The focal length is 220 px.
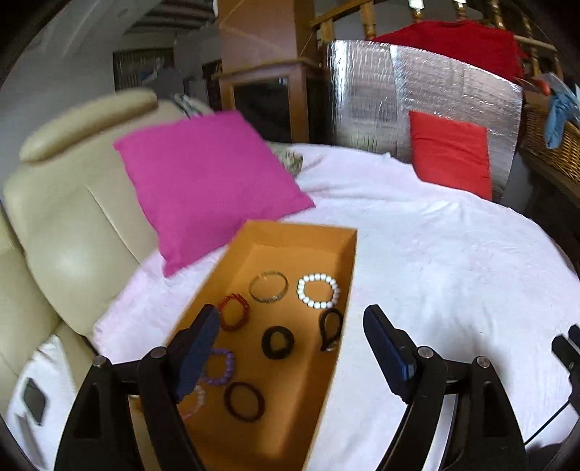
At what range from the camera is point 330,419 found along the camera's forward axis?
19.8 cm

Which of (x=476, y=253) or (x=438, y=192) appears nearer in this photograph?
(x=476, y=253)

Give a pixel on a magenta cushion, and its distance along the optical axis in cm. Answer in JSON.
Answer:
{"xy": [207, 182], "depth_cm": 42.0}

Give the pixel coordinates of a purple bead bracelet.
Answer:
(219, 365)

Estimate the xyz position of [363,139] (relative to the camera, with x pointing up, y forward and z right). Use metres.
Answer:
(0.547, 0.977, 0.368)

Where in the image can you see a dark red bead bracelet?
(235, 311)

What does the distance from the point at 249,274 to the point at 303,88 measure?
2.604 ft

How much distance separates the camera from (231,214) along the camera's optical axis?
0.43 metres

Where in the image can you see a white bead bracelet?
(319, 291)

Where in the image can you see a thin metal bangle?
[268,286]

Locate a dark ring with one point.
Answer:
[244, 401]

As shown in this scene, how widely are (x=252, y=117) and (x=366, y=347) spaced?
1.02 meters

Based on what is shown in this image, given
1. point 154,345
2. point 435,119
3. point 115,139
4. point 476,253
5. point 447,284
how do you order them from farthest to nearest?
point 435,119, point 115,139, point 476,253, point 447,284, point 154,345

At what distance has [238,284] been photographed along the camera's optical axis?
1.207 feet

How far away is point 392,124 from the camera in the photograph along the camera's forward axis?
2.823 ft

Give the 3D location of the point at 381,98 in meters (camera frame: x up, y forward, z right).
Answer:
(0.703, 0.797, 0.428)

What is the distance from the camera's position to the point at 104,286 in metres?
0.34

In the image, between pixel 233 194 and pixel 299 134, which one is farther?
pixel 299 134

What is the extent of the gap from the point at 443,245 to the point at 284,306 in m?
0.36

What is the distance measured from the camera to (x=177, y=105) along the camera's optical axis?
0.67m

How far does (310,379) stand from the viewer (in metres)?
0.23

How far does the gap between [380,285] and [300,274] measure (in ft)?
0.44

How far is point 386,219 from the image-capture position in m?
0.50
